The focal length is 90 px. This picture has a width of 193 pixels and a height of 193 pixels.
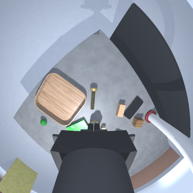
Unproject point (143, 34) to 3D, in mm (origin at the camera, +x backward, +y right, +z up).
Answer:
(-456, 304, 397)

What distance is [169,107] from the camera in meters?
0.77

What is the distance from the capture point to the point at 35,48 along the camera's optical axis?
915 millimetres

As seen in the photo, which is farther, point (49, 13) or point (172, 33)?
point (172, 33)

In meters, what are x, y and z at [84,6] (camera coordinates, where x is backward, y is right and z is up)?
(-0.844, -0.140, 1.226)

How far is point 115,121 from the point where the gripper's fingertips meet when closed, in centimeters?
39.8

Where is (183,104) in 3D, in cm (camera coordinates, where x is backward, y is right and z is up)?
(-50.7, 69.3, -6.4)

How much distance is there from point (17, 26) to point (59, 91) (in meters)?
1.50

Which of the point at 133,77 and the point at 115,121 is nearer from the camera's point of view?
the point at 133,77

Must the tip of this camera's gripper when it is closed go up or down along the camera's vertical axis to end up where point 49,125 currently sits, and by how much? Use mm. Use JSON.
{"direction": "down", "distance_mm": 120}

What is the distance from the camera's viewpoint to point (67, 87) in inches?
18.64

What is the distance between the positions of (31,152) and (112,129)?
1.74 m

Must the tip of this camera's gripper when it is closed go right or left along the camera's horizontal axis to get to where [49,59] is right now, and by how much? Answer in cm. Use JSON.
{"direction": "left", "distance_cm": 55.4}

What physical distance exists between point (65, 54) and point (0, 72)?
118.8 cm

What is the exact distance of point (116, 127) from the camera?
1.821ft

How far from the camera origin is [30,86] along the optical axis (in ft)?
3.31

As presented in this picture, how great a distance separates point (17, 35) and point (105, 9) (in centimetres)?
134.4

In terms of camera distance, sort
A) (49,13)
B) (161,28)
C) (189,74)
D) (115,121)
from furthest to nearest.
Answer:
(189,74) > (161,28) > (49,13) > (115,121)

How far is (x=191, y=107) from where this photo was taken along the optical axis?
4.578 feet

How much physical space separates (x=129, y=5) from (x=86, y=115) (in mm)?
1640

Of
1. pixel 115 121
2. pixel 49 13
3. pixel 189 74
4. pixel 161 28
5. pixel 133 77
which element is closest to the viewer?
pixel 133 77

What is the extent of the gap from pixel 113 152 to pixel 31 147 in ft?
6.11

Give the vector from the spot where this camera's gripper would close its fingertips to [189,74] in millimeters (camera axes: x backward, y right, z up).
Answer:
(-1030, 1921, 494)

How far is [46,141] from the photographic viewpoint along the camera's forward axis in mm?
538

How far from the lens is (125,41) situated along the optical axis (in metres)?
0.69

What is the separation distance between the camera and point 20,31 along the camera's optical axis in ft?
2.65
